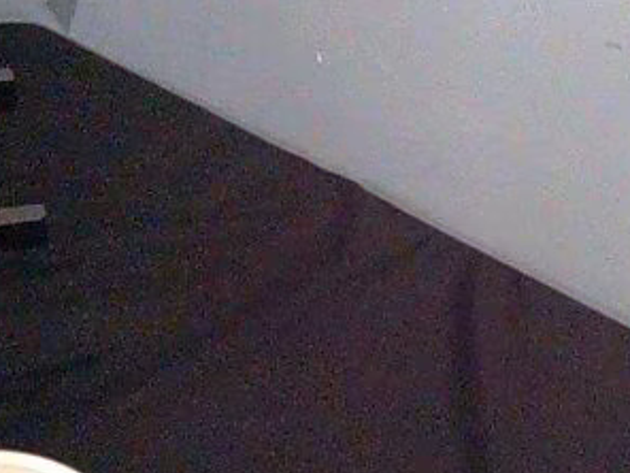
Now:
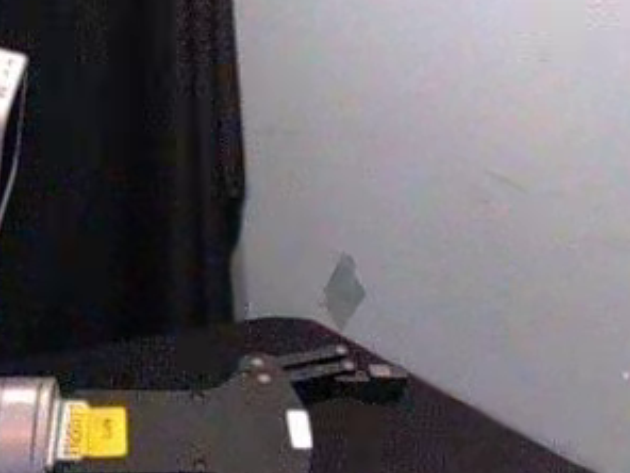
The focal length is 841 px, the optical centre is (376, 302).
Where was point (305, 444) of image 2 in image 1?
out of view
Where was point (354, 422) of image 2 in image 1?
[67, 130]
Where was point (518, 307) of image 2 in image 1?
out of view
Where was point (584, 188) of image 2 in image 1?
out of view
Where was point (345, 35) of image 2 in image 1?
out of view
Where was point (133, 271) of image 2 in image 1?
out of view
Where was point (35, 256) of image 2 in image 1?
out of view
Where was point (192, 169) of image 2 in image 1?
out of view
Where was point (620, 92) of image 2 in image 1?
out of view
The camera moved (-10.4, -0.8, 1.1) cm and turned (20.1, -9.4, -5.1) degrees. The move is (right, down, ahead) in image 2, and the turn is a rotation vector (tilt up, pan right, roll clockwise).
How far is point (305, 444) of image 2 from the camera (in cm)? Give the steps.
In image 1: out of view, so can't triangulate
Depth: about 32.9 cm
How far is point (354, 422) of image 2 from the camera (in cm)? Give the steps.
In image 1: (67, 130)
Lens distortion: small
With the camera's turn undone = (67, 130) rotated by (-20.1, 9.4, 5.1) degrees = (223, 410)
Shift in x = 223 - 354 = -131 px
Pixels from centre = 223 - 376 = -153 px
Depth = (focal length * move right - pixels from centre * move ahead) / shift = (841 * (-10.4) - (-153) * 1.1) / (-131) = (-8746.4 - (-168.3)) / (-131) = -8578.1 / (-131) = 65.5 cm
